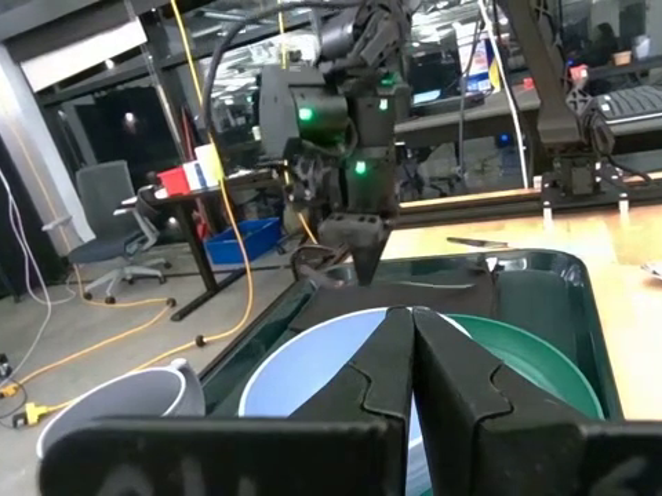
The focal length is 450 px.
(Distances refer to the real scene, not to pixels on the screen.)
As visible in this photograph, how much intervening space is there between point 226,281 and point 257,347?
114.01 inches

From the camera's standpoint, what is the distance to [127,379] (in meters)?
0.32

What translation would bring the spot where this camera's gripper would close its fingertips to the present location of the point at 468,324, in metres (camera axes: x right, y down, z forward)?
(0.100, 0.047, 0.273)

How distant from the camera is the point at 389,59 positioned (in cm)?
40.6

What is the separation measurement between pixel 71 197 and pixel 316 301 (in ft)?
15.14

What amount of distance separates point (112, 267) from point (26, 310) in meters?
0.71

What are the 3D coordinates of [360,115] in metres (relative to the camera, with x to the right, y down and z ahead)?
(0.029, -0.124, 0.418)

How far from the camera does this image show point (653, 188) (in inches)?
26.07

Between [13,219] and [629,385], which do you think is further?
[13,219]

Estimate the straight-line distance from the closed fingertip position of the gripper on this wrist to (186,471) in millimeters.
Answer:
78

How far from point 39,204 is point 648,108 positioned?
4806 millimetres

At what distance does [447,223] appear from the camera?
804 mm

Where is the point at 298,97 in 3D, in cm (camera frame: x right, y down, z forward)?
(-2.8, -13.3, 39.7)

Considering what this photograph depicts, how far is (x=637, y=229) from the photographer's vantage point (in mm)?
579

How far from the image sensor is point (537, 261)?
0.53 m

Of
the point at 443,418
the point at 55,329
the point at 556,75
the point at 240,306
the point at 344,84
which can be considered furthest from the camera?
the point at 55,329

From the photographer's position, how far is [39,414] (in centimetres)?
223.7

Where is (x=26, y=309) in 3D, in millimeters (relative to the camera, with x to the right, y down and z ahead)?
(-2526, 513, 3929)

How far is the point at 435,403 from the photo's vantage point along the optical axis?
7.8 centimetres

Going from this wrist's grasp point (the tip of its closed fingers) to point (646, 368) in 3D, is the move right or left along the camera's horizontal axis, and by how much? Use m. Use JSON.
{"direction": "right", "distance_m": 0.231}

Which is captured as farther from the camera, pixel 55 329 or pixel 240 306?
pixel 55 329

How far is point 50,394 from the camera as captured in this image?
2397mm

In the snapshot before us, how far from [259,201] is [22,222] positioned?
220.5cm

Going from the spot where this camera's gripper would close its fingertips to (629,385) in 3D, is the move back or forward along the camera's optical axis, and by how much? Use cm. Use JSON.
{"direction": "forward", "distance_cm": 21.0}

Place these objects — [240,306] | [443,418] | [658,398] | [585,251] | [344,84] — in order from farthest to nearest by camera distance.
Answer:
[240,306], [585,251], [344,84], [658,398], [443,418]

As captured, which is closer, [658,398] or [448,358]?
[448,358]

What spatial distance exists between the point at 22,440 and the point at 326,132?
2346 millimetres
